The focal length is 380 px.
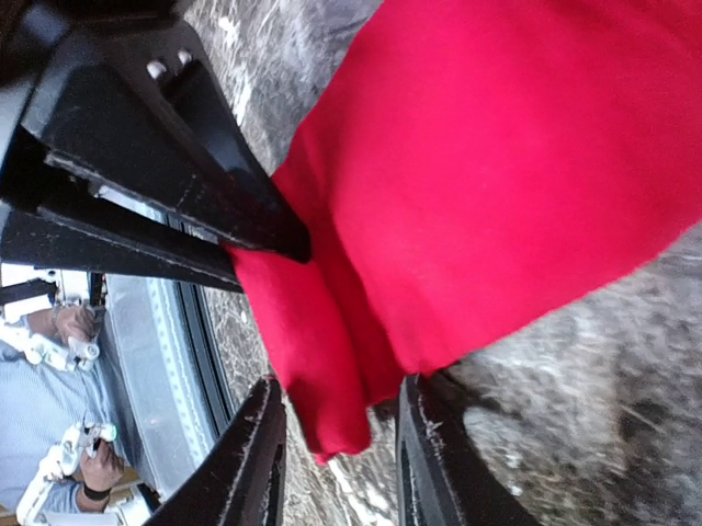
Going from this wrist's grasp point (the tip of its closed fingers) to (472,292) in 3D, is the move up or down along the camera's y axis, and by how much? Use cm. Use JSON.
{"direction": "up", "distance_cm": 2.4}

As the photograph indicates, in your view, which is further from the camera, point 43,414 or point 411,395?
point 43,414

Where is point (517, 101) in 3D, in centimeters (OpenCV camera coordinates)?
(3.3, -3.0, 6.0)

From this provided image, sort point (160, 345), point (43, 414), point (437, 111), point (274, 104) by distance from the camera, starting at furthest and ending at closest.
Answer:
point (43, 414), point (160, 345), point (274, 104), point (437, 111)

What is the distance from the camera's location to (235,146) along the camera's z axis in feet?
0.313

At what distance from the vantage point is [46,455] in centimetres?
64.8

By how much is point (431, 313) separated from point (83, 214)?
3.03 inches

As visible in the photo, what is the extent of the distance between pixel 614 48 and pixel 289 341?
9.3cm

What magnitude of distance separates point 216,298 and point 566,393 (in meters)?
0.161

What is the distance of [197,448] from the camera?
0.807ft

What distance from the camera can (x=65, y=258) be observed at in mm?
67

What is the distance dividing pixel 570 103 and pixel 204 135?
0.289 feet

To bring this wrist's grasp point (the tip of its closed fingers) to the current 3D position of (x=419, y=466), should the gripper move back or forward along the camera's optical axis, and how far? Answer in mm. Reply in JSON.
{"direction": "back", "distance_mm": 19}

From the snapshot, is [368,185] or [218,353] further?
[218,353]

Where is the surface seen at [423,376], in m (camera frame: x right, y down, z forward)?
(0.019, 0.026, 0.082)

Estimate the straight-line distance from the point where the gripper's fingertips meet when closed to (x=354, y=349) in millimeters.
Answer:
18

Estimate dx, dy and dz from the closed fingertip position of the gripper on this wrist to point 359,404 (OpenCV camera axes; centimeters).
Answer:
(0.4, 0.6, 1.0)

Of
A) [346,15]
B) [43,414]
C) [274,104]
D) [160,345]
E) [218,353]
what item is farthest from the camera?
[43,414]

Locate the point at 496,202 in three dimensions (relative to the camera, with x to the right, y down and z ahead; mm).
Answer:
(30, -12, 67)

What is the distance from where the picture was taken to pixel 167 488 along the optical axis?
44.3cm

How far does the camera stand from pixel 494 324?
0.070 metres

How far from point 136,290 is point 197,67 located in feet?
1.038

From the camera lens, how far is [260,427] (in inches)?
2.38

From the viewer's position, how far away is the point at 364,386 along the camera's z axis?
0.313 feet

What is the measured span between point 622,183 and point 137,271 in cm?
10.1

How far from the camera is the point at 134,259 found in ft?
0.256

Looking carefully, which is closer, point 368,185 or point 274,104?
point 368,185
